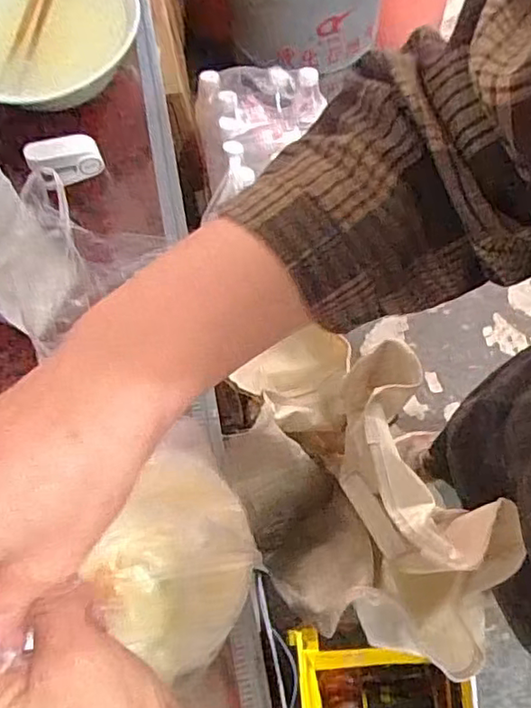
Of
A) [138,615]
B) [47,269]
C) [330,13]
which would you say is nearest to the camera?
[138,615]

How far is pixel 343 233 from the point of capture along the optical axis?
26.6cm

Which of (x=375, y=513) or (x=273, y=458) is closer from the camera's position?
(x=375, y=513)

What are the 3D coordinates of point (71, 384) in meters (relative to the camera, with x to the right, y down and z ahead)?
(-0.065, 0.011, 0.216)

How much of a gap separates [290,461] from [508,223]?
513mm

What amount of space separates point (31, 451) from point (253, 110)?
84.3cm

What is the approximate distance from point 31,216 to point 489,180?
368mm

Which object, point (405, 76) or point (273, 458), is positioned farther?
point (273, 458)

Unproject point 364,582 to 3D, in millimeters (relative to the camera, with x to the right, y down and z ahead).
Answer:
(100, 226, 588)

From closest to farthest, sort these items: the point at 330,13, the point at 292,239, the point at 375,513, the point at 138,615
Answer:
the point at 292,239
the point at 138,615
the point at 375,513
the point at 330,13

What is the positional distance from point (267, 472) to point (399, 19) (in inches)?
50.31

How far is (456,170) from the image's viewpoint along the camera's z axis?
0.27m

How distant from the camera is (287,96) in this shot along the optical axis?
967mm

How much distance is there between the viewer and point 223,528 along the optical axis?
38.1 centimetres

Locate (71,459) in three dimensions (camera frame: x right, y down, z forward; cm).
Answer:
(-6.3, 3.5, 20.8)

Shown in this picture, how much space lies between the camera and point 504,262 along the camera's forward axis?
29.7cm

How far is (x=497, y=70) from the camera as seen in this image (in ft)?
0.74

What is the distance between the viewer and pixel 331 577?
2.166ft

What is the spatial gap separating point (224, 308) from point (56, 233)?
12.47 inches

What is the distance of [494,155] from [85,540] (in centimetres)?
22.2

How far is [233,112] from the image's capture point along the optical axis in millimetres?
951

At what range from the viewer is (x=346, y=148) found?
273 mm
